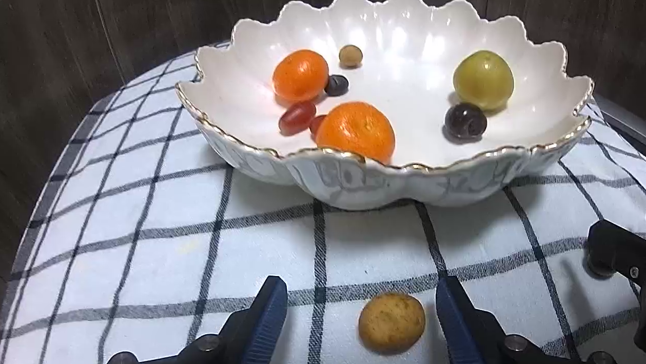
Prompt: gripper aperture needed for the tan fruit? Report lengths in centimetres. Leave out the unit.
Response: 2.7

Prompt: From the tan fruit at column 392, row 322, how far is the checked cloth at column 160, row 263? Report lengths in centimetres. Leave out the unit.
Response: 13.5

